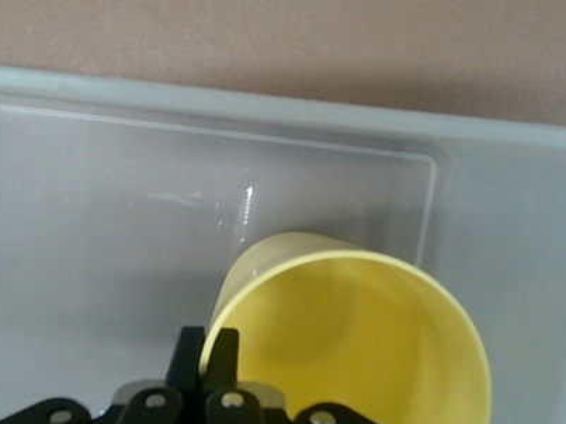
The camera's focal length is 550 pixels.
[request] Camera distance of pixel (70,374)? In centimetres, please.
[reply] 23.0
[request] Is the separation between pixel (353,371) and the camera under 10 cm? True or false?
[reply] False
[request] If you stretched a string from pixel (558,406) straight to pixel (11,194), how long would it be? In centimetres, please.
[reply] 19.9
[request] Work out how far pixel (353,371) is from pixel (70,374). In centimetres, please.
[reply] 11.8
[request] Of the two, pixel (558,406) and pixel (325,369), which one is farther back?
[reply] pixel (325,369)
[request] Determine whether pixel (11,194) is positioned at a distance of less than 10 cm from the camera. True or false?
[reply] False
